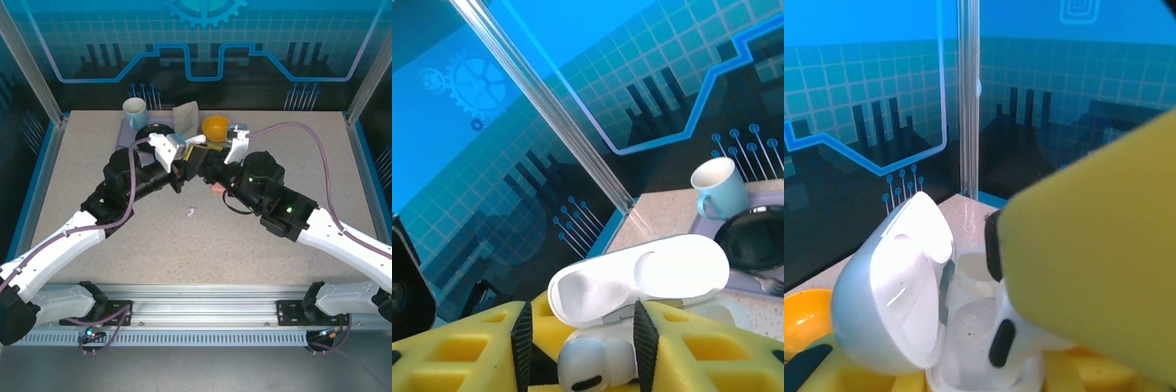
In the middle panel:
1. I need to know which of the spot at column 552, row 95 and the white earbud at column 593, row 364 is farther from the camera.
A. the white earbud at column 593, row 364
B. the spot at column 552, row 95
B.
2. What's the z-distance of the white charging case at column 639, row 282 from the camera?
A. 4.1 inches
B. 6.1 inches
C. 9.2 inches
A.
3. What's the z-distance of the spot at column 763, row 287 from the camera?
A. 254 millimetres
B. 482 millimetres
B.
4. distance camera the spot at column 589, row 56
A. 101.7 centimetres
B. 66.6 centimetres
B.
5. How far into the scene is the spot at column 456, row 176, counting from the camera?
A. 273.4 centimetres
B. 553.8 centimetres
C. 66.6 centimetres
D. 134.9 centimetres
C.
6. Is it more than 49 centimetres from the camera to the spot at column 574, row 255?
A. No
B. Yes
B.
